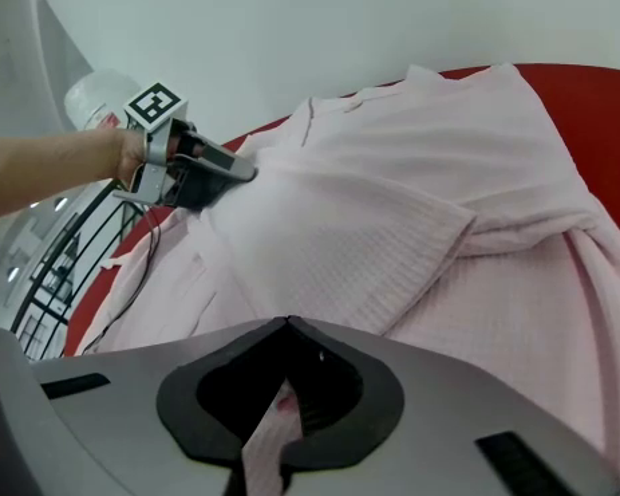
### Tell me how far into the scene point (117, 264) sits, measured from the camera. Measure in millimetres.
370 millimetres.

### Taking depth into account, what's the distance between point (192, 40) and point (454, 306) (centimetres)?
It comes to 68.4 centimetres.

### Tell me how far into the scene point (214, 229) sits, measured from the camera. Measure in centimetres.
Close to 20.7 centimetres.

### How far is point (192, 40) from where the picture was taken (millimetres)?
It's roughly 298 millimetres from the lens.

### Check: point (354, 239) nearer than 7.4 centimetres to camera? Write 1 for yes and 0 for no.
0

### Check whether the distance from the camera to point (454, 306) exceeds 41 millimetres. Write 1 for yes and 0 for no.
1

